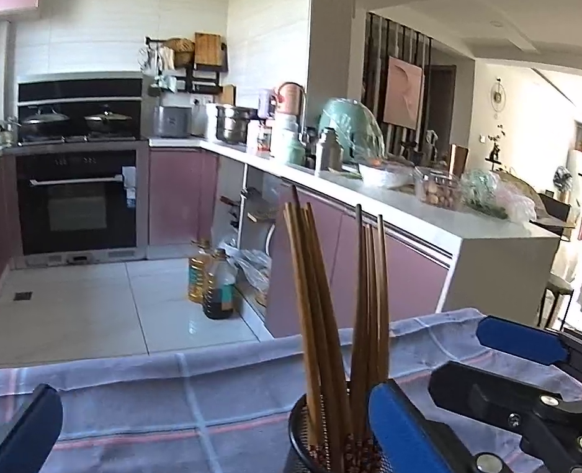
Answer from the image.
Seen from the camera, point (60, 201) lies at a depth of 2.00 m.
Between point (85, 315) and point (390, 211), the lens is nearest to point (390, 211).
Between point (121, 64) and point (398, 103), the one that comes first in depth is point (121, 64).
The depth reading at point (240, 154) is 1.76 m.
